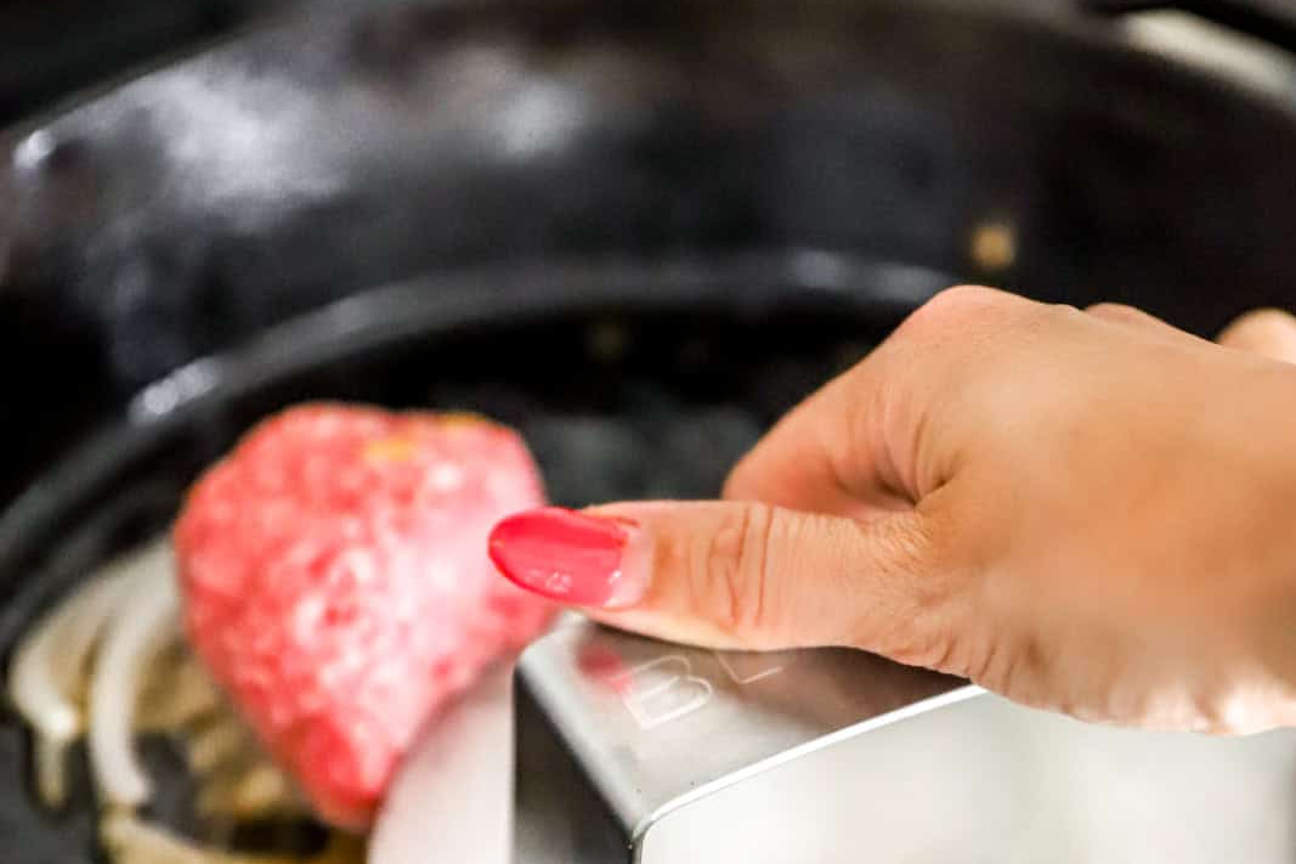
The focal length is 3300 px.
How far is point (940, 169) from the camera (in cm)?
60.2
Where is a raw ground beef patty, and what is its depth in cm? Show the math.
Location: (352, 583)
Endpoints: (292, 772), (409, 413)
Apparent span = sqrt((409 - 292)^2 + (772 - 413)^2) = 378 px
Actual span ≈ 5.6 cm
Depth = focal length * actual span / apparent span = 3300 * 5.6 / 378 = 48.9 cm
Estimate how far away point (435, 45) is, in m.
0.581
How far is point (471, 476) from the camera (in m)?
0.500
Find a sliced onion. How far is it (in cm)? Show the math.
Location: (130, 678)
Endpoints: (106, 805), (156, 547)
Apparent span = sqrt((156 - 106)^2 + (805 - 547)^2) = 263 px
Actual span ≈ 4.2 cm
Depth = focal length * actual span / apparent span = 3300 * 4.2 / 263 = 52.7 cm
